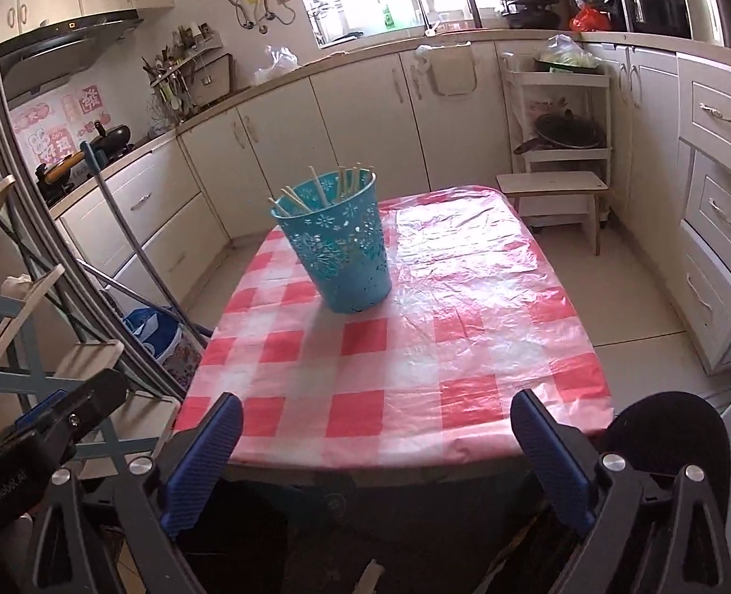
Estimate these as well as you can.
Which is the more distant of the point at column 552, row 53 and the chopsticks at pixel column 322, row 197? point at column 552, row 53
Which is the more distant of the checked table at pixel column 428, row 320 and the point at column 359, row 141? point at column 359, row 141
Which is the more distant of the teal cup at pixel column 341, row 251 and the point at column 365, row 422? teal cup at pixel column 341, row 251
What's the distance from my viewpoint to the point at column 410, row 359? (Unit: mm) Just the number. 353
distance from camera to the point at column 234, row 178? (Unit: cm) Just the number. 146.8
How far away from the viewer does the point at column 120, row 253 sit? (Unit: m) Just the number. 1.040
